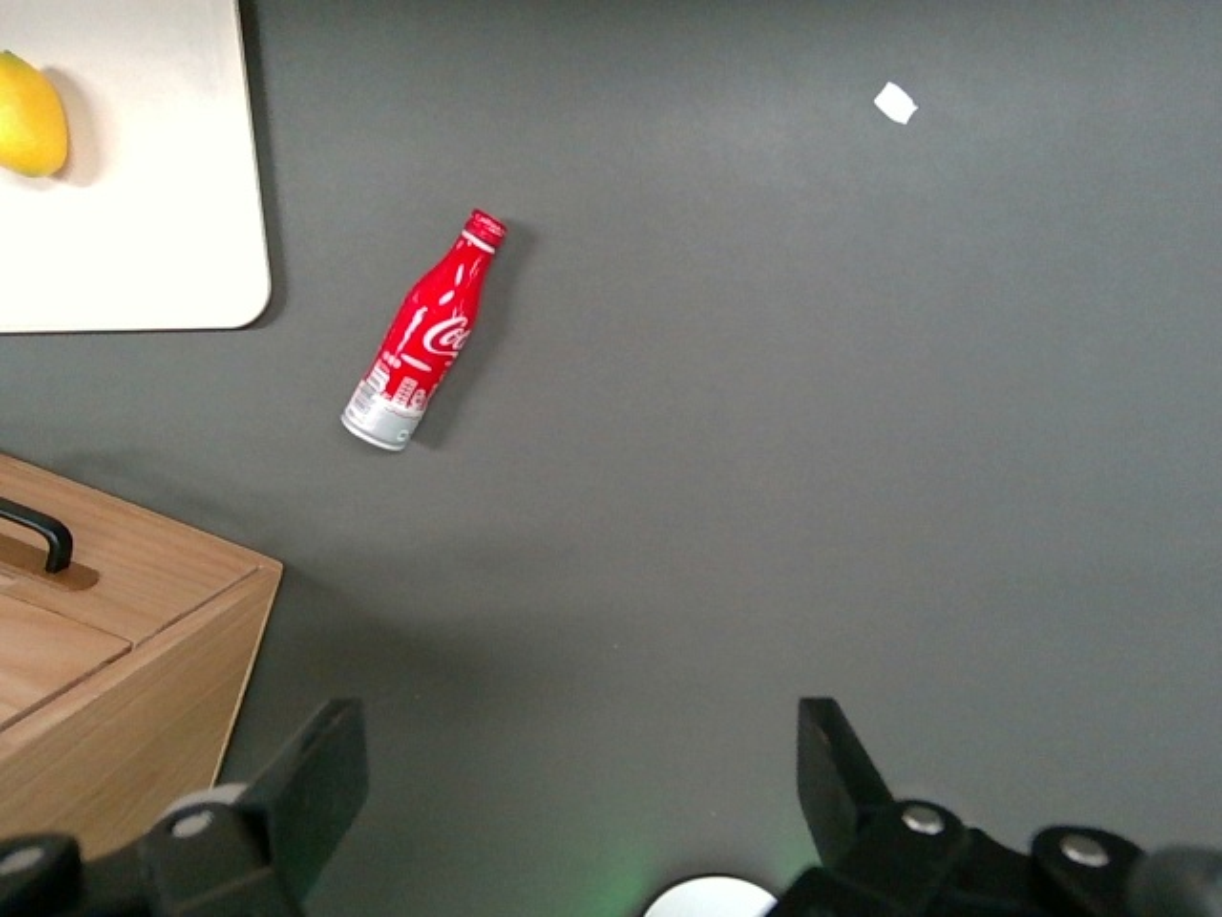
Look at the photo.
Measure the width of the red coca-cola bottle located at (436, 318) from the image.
My estimate is 5.2 cm.
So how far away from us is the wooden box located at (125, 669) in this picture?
I'd estimate 44.8 cm.
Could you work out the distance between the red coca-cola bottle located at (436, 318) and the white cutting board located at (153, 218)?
approx 24.7 cm
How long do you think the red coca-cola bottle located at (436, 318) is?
It's about 18.8 cm long.
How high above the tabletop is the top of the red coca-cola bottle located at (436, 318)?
It reaches 5.2 cm.
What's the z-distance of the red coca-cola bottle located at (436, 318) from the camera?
The red coca-cola bottle located at (436, 318) sits about 52.5 cm away.
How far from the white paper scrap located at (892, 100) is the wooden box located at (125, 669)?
roughly 64.6 cm
